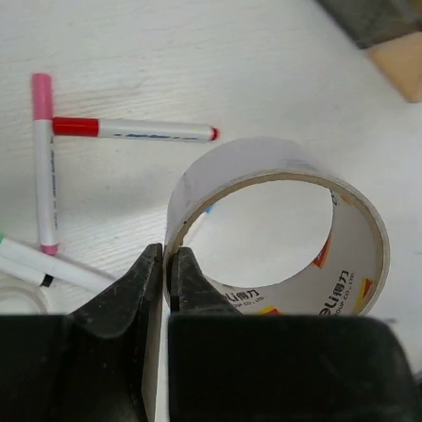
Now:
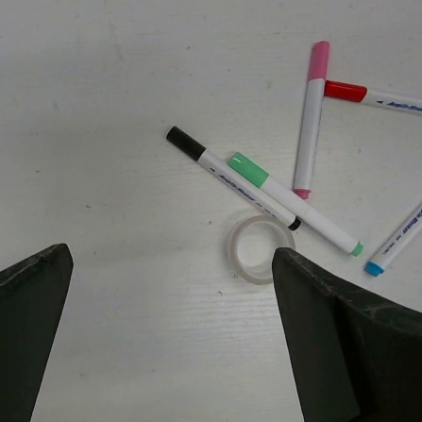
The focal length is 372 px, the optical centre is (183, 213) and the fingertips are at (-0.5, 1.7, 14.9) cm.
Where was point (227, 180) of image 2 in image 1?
out of view
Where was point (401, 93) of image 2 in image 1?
[138, 123]
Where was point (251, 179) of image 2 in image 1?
out of view
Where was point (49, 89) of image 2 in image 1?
out of view
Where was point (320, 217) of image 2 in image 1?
[72, 268]
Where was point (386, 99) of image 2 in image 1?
[124, 131]
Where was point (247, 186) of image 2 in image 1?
out of view
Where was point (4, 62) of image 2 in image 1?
out of view
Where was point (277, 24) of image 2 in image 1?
out of view
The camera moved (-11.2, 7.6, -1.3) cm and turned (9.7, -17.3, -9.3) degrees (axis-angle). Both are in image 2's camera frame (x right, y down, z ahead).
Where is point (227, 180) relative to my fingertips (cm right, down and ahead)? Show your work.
Match in image 1: out of view, so can't triangulate
Depth by eye ≈ 28.4 cm
Right of the camera = (x − centre x) × depth / focal length = (227 − 183) × 28.4 / 372 = 3.4 cm
Down from the camera = (y − centre y) × depth / focal length = (180 − 213) × 28.4 / 372 = -2.5 cm
Offset = (right, down, depth) − fingertips = (3.4, -2.5, 28.4) − (-0.5, 1.7, 14.9) = (3.9, -4.2, 13.5) cm
Between the fingers? no
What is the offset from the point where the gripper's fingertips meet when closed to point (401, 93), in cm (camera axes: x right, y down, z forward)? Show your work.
Match in image 1: (138, 123)
Lens distortion: small
With the camera's turn undone = (138, 123) rotated by (-9.7, 17.3, 9.3) degrees = (261, 190)
Disparity in x = 261 − 401 = -140 px
Pixels from centre = 261 − 183 = 78 px
Depth = (focal length × move right − pixels from centre × move ahead) / disparity = (372 × (-11.2) − 78 × (-1.3)) / (-140) = (-4166.4 − (-101.4)) / (-140) = -4065 / (-140) = 29.0 cm
Right of the camera ≈ 17.2 cm
Down from the camera ≈ -9.5 cm
Offset = (right, down, depth) − fingertips = (17.2, -9.5, 29.0) − (-0.5, 1.7, 14.9) = (17.7, -11.2, 14.1) cm
Between the fingers? no
